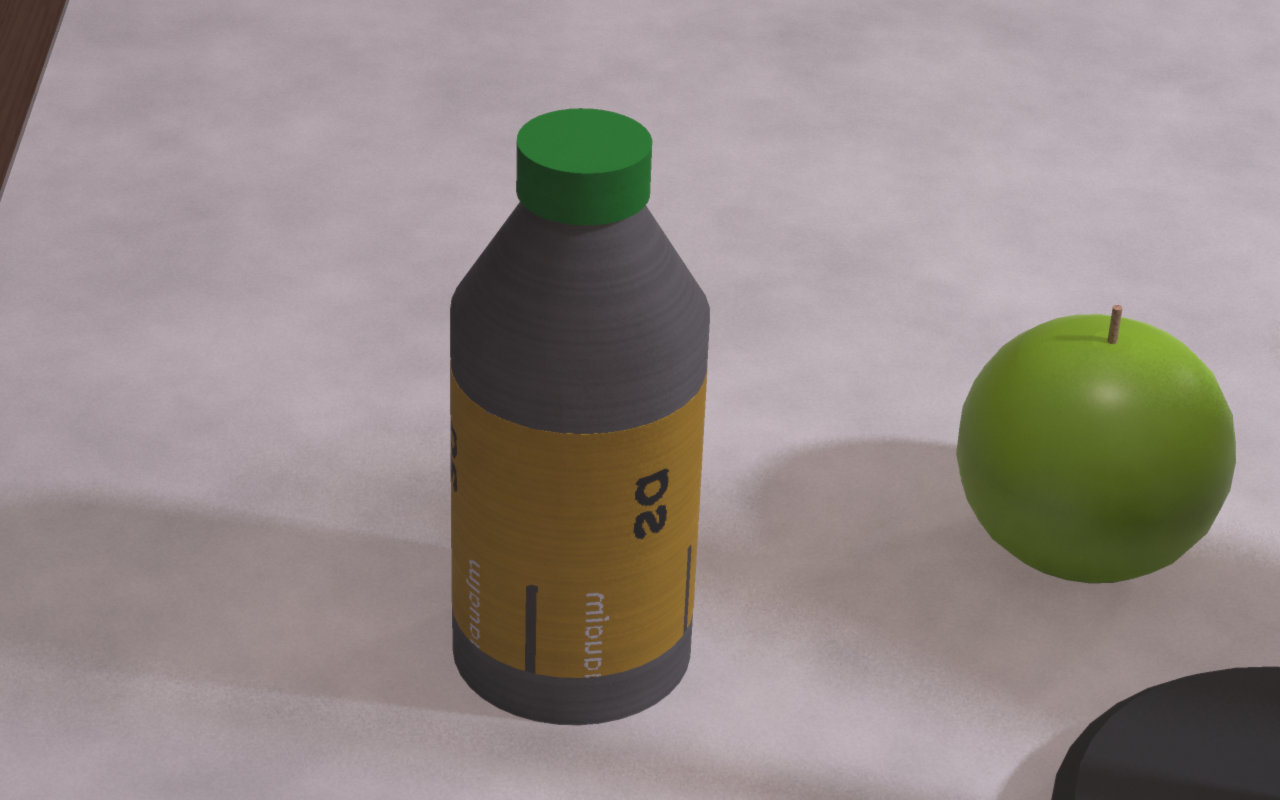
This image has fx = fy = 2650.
The depth of the spot at pixel x=117, y=282 is 0.800 m.
The spot at pixel x=121, y=559 appears at a camera distance of 0.688 m.
Measured from the camera, the spot at pixel x=1205, y=22 is 0.975 m away.
Measured from the camera, the bottle near x=576, y=436 is 0.592 m away.
